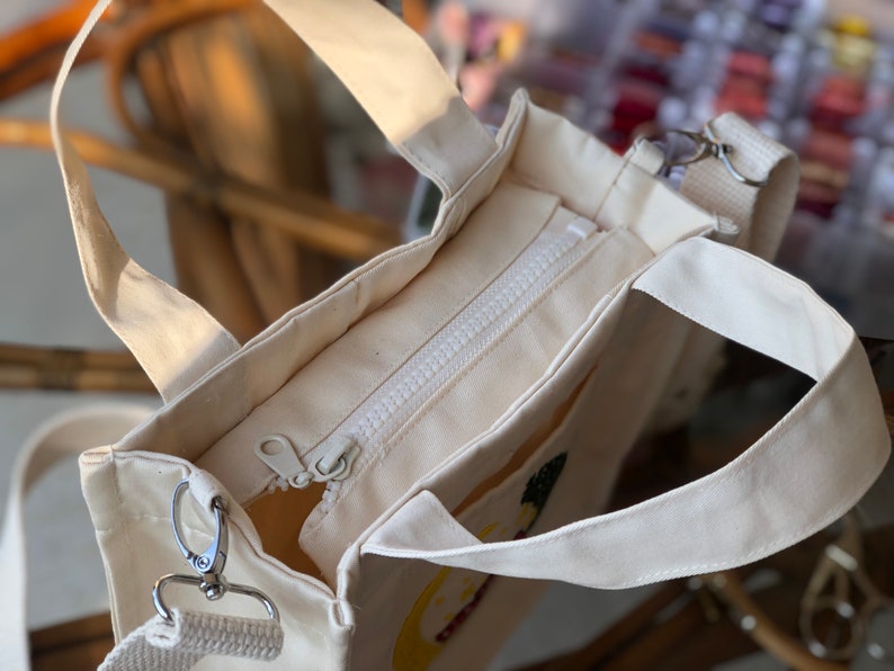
### Can I get the width of the zipper pull tab at (283, 461) (inches)?
About 0.4 inches.

### Bigger in real life: the metal ring attached to bag at (205, 563) or the zipper pull tab at (283, 461)?
The metal ring attached to bag is larger.

### The white zipper — depth (inches)?
19.2 inches.

